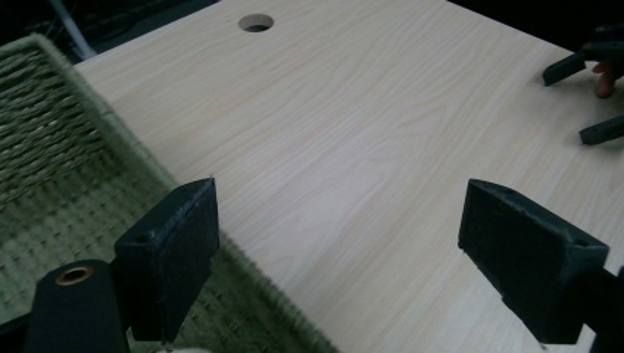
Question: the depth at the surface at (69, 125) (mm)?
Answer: I'd estimate 269 mm.

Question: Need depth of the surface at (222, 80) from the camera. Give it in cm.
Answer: It's 37.6 cm away.

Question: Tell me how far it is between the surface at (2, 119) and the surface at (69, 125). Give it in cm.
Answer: Roughly 4.2 cm in a straight line.

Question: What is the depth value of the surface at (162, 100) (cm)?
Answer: Roughly 35.4 cm.

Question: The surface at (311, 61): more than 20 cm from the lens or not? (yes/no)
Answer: Yes

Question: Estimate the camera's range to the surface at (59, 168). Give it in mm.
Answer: It's 286 mm away.

